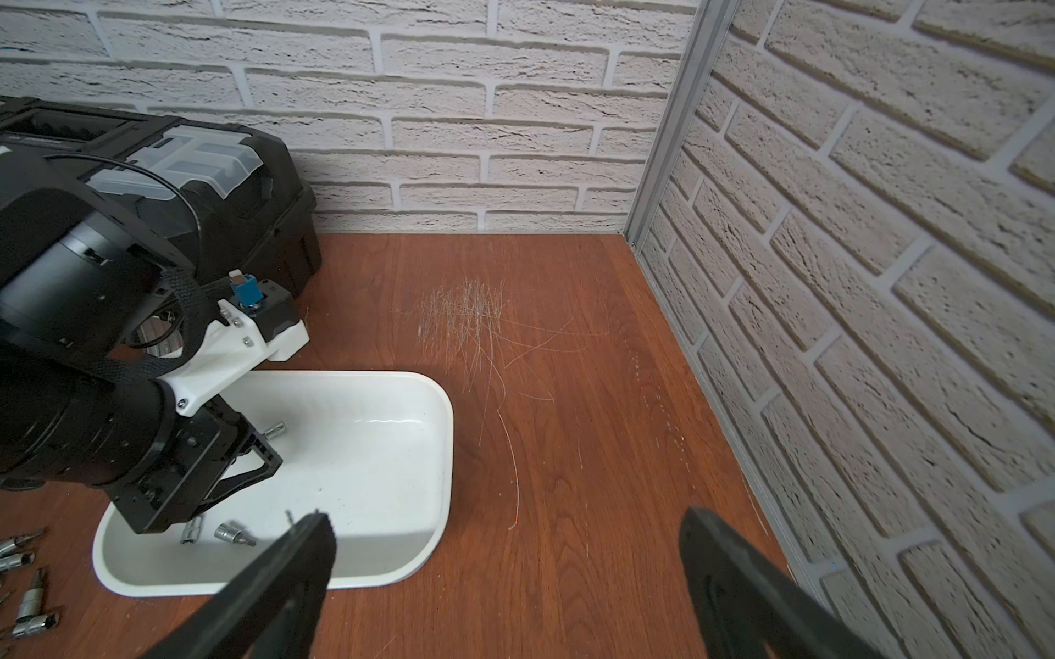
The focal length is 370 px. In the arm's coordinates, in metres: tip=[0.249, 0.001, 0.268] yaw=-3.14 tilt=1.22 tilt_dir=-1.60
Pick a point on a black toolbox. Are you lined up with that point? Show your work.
Black toolbox: at (228, 166)
Going straight down, the gripper lands at: (480, 644)
Offset right in the picture ~ -0.272 m
Offset up in the picture ~ 0.322 m
Picture right, in the arm's axes = (cos(yaw), sin(yaw)) = (cos(-3.14), sin(-3.14)) = (-1.000, -0.002)
Picture up, in the arm's axes = (-sin(yaw), cos(yaw)) = (0.002, -1.000)
Move = offset right * picture right + offset up * picture up = -0.272 * (-1.000, -0.002) + 0.322 * (0.002, -1.000) = (0.273, -0.321) m
New position = tip + move = (0.249, 0.001) + (0.273, -0.321) = (0.522, -0.320) m
Distance to move = sqrt(0.273**2 + (-0.321)**2) = 0.421 m
Lined up (within 0.02 m)? 0.421 >= 0.02, so no
